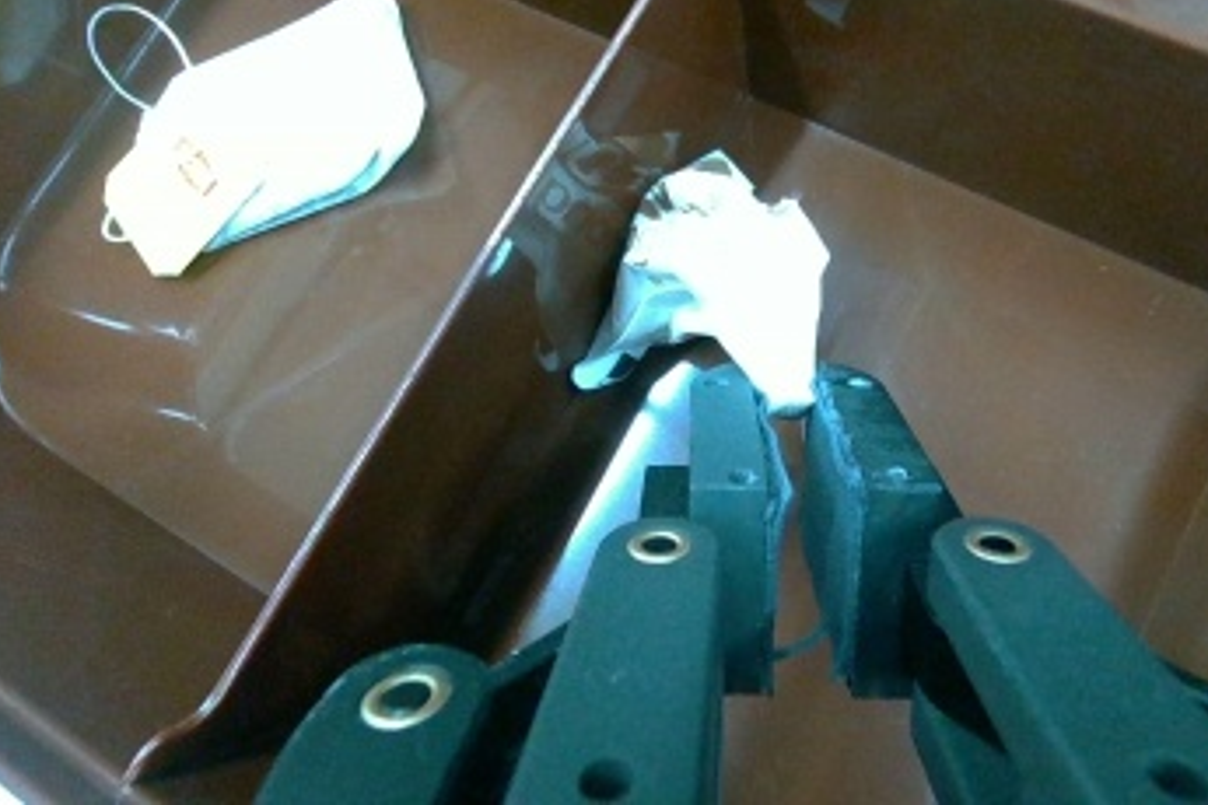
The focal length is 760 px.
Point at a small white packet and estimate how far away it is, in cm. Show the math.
Position in the image: (726, 253)
Edge pixels: (621, 265), (816, 290)
Span in the image = √((816 - 621)² + (290 - 265)²) = 197 px
Actual span ≈ 2.6 cm
Depth = focal length · actual span / span in the image = 760 · 2.6 / 197 = 10.0 cm
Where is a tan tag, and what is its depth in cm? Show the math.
Position in the image: (180, 183)
Edge pixels: (131, 239), (213, 147)
Span in the image = √((213 - 131)² + (239 - 147)²) = 123 px
Actual span ≈ 2.4 cm
Depth = focal length · actual span / span in the image = 760 · 2.4 / 123 = 14.8 cm
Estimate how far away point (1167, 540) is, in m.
0.12
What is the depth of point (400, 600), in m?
0.11
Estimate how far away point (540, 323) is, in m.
0.11
